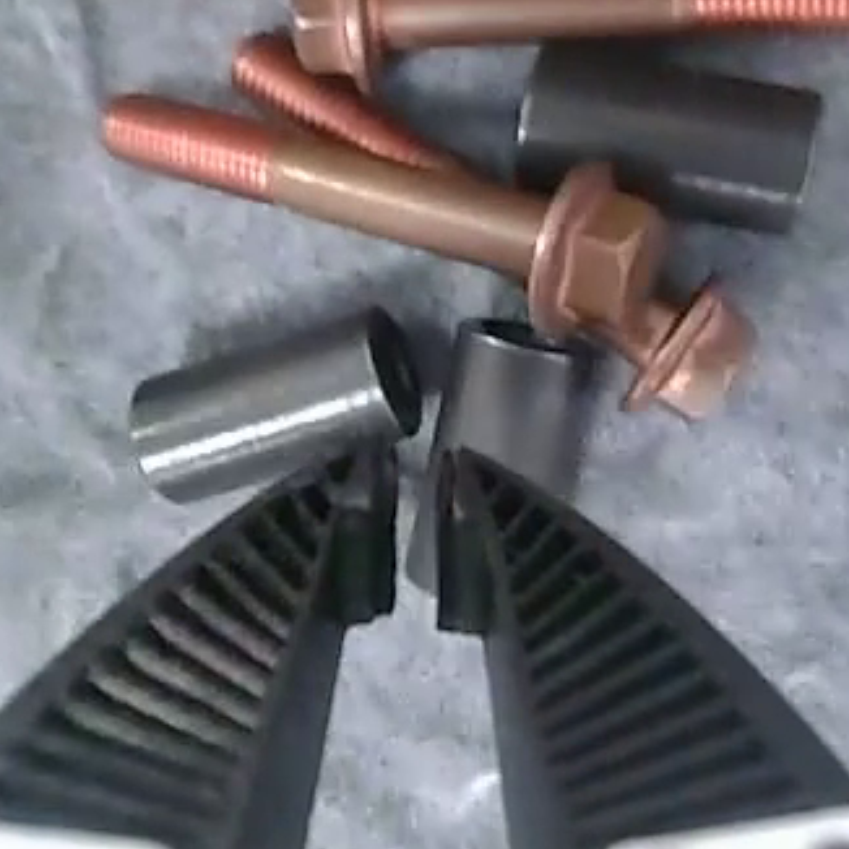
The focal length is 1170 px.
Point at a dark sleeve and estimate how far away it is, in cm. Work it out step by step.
Location: (670, 139)
Opposite edges: (521, 100), (808, 162)
Span in the image = sqrt((808 - 521)**2 + (162 - 100)**2) = 294 px
True span ~ 3.4 cm
Depth = focal length * true span / span in the image = 1170 * 3.4 / 294 = 13.5 cm
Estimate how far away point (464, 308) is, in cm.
16.0
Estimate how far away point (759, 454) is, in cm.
15.7
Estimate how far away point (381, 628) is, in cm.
16.8
